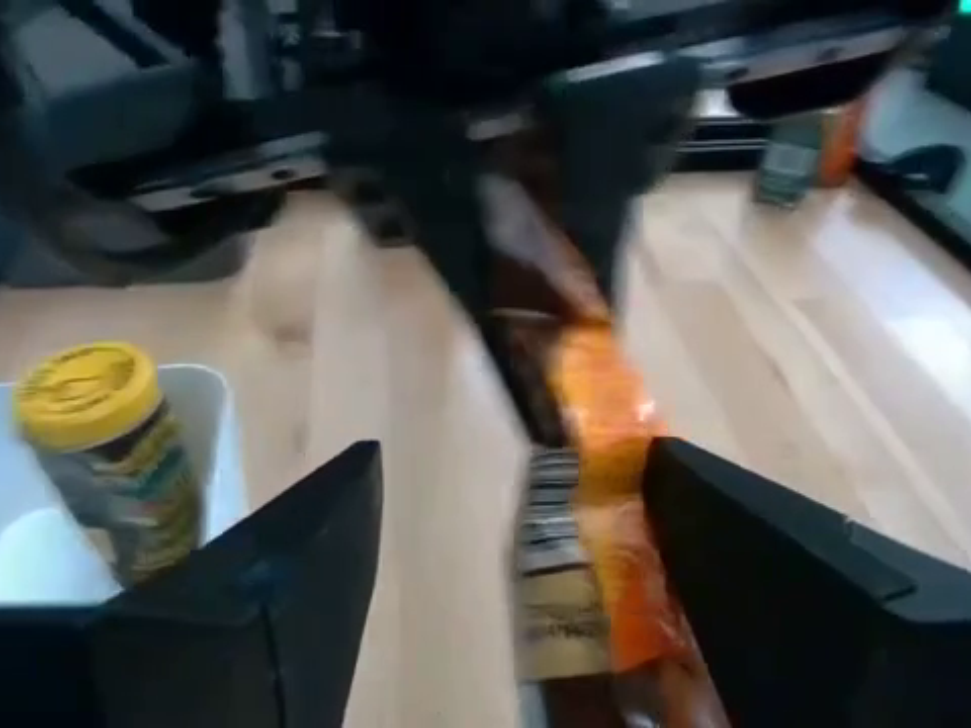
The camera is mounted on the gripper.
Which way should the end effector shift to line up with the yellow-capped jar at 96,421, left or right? Left.
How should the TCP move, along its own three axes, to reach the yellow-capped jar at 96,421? 13.3 cm left, then 4.4 cm down, then 11.1 cm forward.
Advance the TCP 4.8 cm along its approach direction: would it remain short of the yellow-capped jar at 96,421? Yep.
